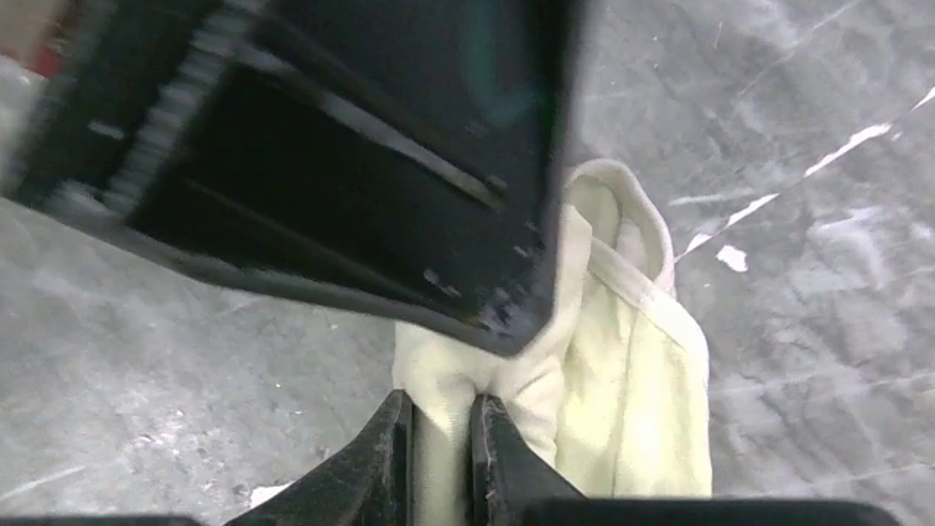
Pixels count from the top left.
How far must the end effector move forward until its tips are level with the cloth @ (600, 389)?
About 0.6 cm

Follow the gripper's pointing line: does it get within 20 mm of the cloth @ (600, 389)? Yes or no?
No

